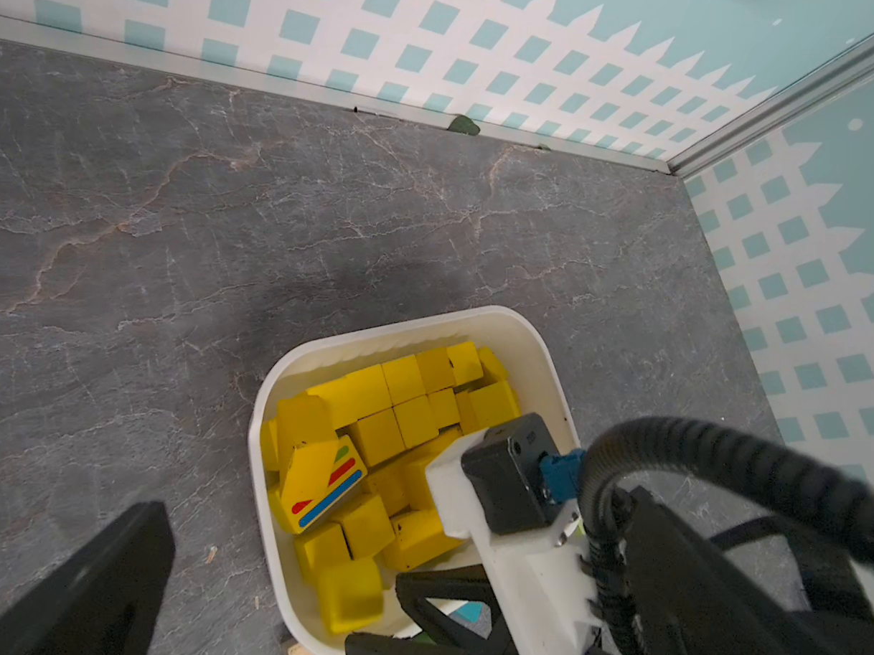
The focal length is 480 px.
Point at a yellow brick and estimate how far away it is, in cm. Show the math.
Position in the image: (348, 585)
Opposite edges: (319, 602), (381, 591)
Apparent span = sqrt((381 - 319)^2 + (602 - 591)^2) = 63 px
Real span: about 3.6 cm
Depth = focal length * real span / apparent span = 480 * 3.6 / 63 = 27.4 cm
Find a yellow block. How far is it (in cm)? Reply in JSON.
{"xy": [362, 519], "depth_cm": 30.9}
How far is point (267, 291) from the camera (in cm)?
36.6
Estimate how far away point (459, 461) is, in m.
0.189
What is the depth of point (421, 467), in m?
0.330
